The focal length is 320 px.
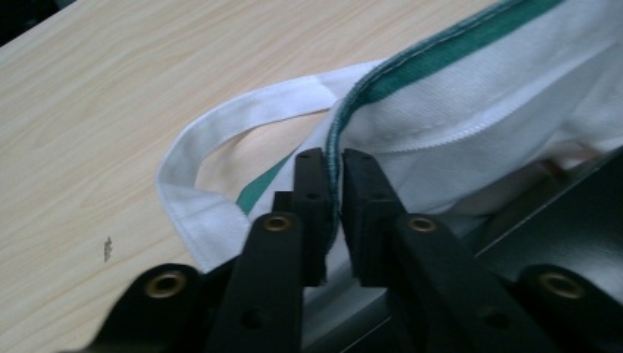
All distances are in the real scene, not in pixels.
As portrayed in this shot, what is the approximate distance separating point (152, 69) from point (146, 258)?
0.14m

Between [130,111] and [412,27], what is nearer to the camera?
[412,27]

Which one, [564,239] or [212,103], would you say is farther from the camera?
[212,103]

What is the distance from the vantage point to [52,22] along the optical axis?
274 millimetres

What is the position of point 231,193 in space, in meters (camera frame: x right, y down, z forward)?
(-0.052, 0.011, 0.208)

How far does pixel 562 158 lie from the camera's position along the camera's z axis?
0.16 meters

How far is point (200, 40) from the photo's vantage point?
0.797 feet

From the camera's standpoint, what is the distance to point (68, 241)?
0.721ft

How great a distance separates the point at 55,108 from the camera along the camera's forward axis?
0.822 feet

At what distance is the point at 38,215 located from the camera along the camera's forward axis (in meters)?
0.23

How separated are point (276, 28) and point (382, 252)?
20.5 centimetres

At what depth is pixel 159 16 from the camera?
0.26 meters

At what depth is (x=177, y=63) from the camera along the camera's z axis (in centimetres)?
24.1

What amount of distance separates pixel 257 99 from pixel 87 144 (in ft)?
0.45

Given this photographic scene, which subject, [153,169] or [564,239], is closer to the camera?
[564,239]

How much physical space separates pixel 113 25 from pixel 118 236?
0.574 ft

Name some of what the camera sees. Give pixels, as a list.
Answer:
- green-trimmed white cloth bag (470, 94)

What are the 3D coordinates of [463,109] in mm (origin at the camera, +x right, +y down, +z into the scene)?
(54, -24, 112)
